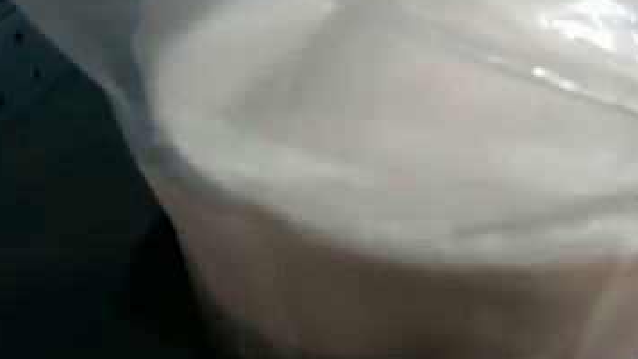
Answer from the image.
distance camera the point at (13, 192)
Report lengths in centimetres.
~30.8 centimetres
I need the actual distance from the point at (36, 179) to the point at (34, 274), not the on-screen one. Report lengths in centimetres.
~5.5 centimetres
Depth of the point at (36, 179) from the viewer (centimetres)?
~31.3 centimetres
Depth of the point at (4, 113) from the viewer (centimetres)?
~33.3 centimetres
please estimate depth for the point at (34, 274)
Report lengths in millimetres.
~281 millimetres
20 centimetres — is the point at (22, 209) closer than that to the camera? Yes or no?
No
